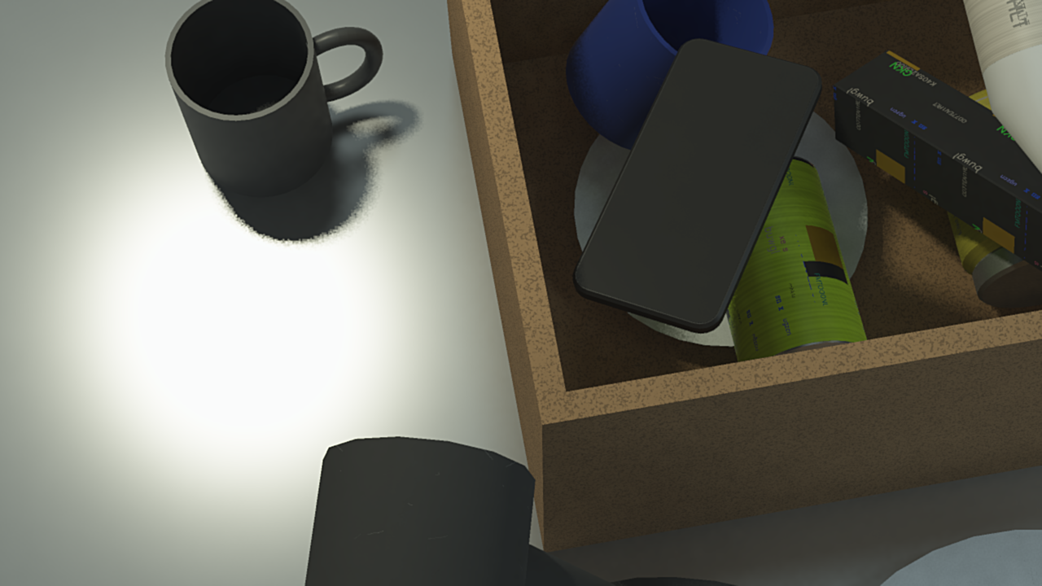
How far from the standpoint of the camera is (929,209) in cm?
110.1

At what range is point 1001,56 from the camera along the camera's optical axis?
3.061 ft

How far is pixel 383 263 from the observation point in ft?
3.60

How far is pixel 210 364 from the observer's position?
3.533 feet

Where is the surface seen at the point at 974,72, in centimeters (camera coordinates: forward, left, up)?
(113.2, -26.0, 12.7)

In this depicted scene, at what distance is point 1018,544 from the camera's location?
101.2 cm

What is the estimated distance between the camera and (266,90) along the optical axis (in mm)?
1134

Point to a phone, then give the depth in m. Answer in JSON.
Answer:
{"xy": [698, 185], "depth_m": 0.922}

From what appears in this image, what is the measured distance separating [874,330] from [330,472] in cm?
42.9

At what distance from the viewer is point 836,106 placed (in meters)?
1.05

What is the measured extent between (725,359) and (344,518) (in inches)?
15.46

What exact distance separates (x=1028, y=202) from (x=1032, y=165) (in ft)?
0.09

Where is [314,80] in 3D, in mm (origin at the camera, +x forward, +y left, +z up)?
(1048, 110, 113)

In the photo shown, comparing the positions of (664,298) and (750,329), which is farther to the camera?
(750,329)

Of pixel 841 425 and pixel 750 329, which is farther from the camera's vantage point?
pixel 750 329

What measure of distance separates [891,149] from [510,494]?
386 mm

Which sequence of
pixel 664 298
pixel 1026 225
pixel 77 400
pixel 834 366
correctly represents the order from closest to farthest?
pixel 834 366 < pixel 664 298 < pixel 1026 225 < pixel 77 400

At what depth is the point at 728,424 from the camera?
878 millimetres
